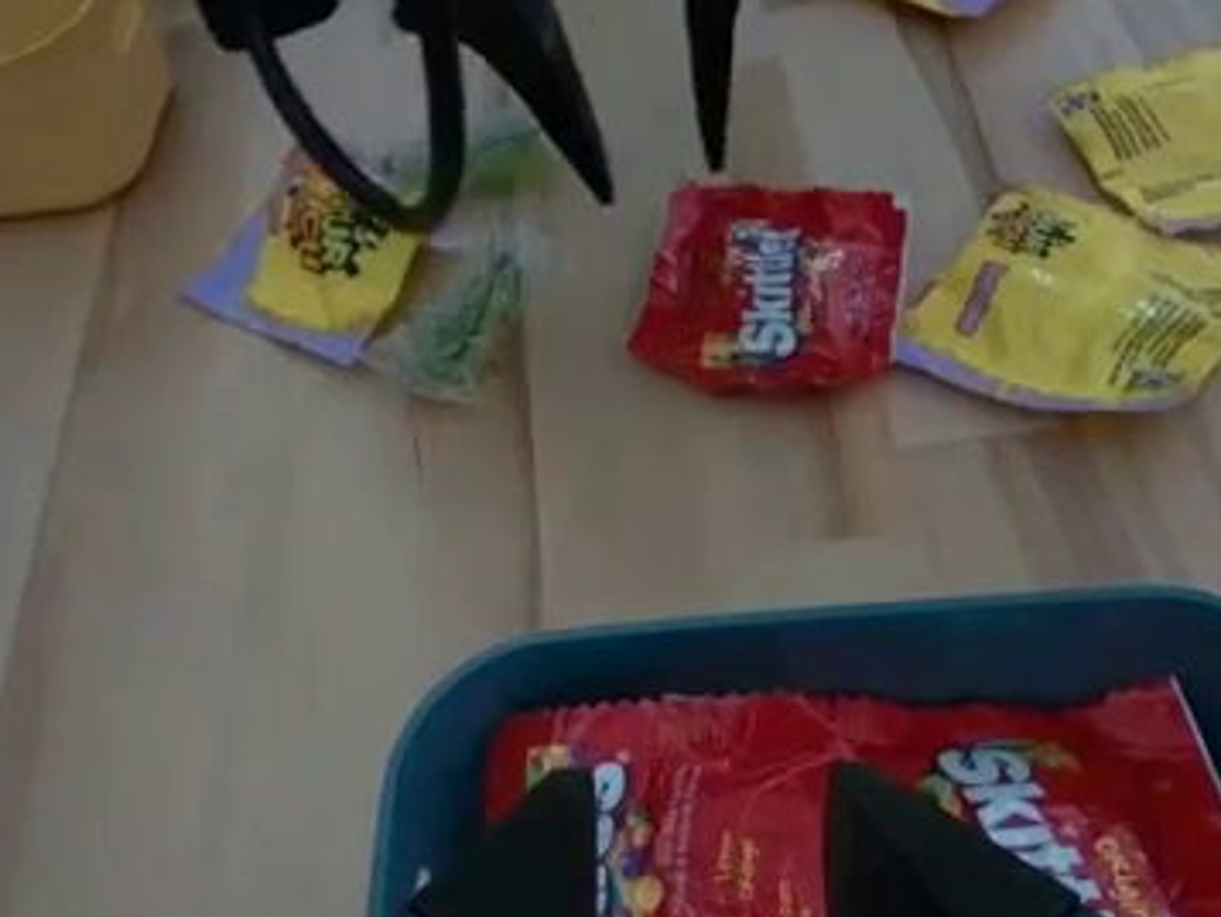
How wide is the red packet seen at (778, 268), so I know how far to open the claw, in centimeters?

6.7

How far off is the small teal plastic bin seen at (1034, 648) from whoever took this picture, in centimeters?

19.4

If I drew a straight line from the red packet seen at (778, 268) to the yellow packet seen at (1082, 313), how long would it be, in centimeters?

7.9

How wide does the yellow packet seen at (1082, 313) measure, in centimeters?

7.1

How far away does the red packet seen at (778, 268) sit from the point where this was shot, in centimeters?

30.4

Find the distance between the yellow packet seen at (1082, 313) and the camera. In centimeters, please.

28.4

